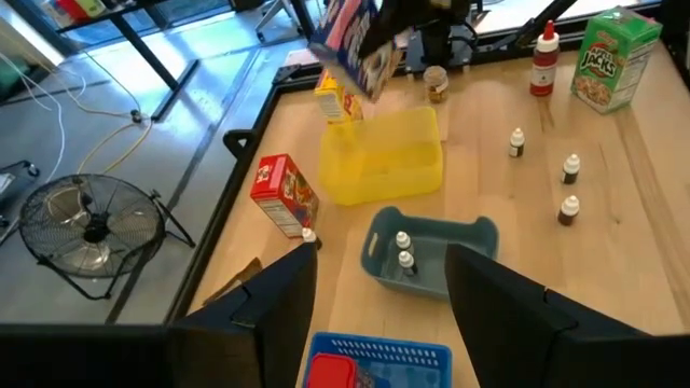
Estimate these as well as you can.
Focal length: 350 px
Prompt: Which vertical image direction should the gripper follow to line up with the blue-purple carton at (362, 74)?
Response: up

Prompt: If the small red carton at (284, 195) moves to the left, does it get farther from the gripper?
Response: yep

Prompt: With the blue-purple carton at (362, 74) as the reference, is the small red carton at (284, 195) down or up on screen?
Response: down

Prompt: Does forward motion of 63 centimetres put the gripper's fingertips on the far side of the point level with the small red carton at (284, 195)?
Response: yep

